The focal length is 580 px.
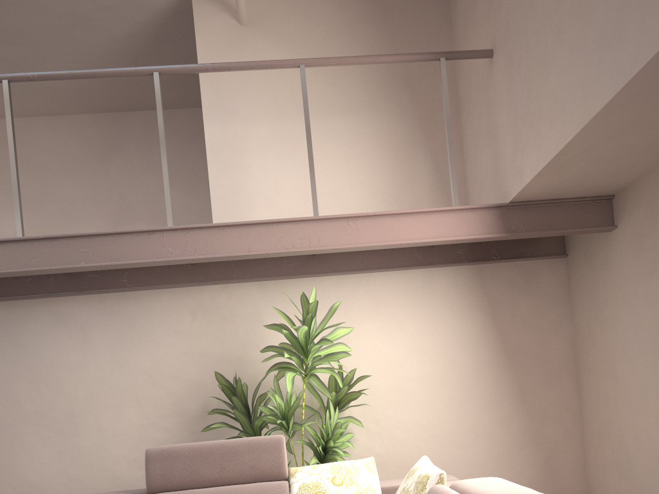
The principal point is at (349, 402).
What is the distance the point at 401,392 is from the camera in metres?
4.29

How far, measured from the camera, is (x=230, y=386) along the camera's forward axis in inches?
151

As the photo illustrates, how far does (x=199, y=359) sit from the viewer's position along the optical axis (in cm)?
419

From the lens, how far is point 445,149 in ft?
14.5

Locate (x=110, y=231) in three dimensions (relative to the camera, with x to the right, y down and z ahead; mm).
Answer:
(-1404, -1009, 3429)

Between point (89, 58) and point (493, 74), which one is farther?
point (89, 58)

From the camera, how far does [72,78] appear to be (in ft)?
11.4

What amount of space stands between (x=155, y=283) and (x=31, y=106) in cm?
307

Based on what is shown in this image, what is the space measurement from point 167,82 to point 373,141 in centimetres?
244

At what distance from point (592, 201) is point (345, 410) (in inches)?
83.9

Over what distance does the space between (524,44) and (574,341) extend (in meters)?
2.05

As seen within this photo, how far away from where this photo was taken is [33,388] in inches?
162

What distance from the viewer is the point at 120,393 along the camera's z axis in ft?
13.6

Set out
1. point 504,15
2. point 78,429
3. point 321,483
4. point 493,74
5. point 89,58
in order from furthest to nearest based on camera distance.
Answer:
point 89,58
point 78,429
point 493,74
point 504,15
point 321,483

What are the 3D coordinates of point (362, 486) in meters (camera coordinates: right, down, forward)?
(0.07, 0.46, 3.20)

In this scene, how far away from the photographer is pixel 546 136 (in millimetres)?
3014

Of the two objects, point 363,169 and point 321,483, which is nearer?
point 321,483

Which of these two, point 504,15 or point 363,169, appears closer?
point 504,15

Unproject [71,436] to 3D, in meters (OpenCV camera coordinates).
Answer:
(-1.96, 0.24, 4.12)

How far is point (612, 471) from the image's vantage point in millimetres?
4001

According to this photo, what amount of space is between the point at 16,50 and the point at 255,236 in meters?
3.19

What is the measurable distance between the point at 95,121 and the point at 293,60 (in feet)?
11.0

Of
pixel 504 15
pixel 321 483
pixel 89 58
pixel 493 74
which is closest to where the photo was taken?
pixel 321 483
